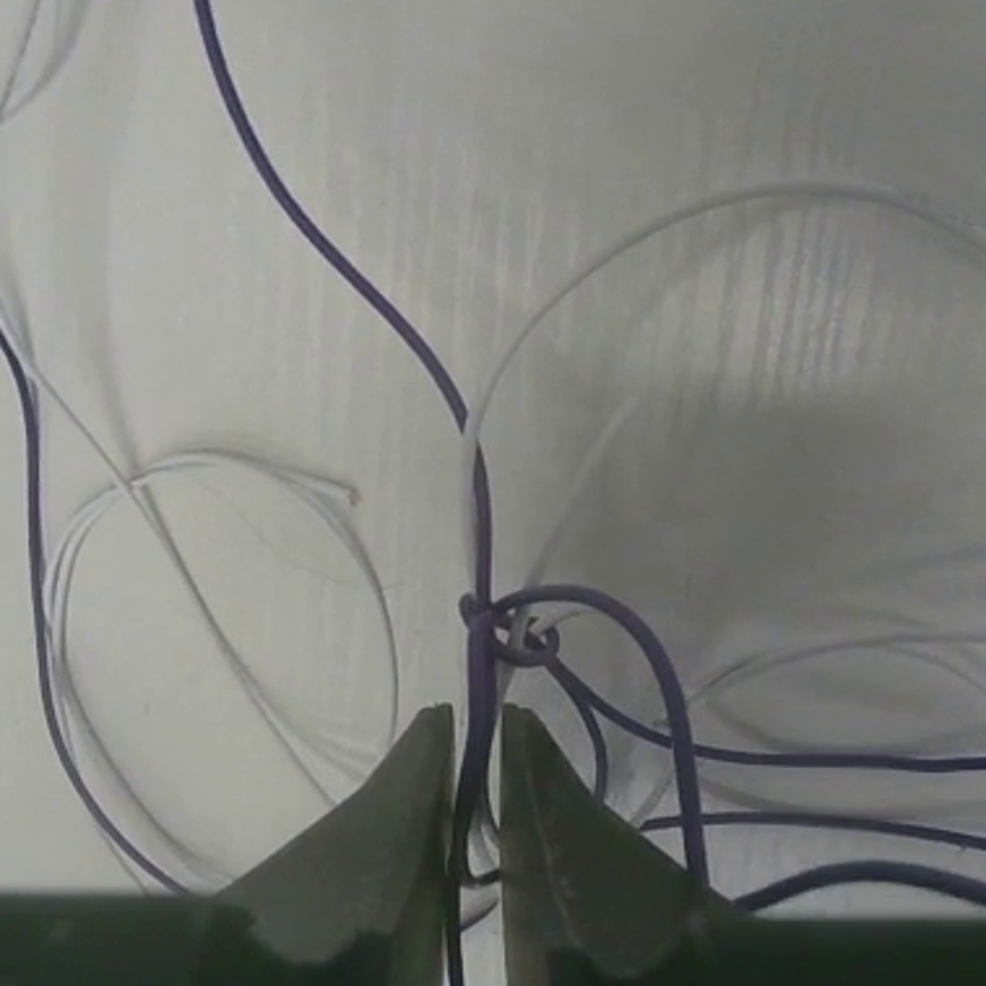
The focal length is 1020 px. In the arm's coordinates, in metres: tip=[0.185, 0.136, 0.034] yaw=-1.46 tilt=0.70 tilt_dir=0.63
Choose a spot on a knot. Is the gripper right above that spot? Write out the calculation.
Knot: pixel (537, 651)
Going straight down, the gripper lands at: (552, 660)
Error right in the picture ~ -0.003 m
Error up in the picture ~ 0.001 m
Picture right, in the arm's axes = (cos(yaw), sin(yaw)) = (cos(-1.46), sin(-1.46)) = (0.111, -0.994)
Picture up, in the arm's axes = (-sin(yaw), cos(yaw)) = (0.994, 0.111)
Move = error right * picture right + error up * picture up = -0.003 * (0.111, -0.994) + 0.001 * (0.994, 0.111) = (0.001, 0.003) m
Target = tip + move = (0.185, 0.136) + (0.001, 0.003) = (0.186, 0.139) m
Length of the move = sqrt(0.001**2 + 0.003**2) = 0.003 m
Lined up (within 0.02 m)? 0.003 < 0.02, so yes
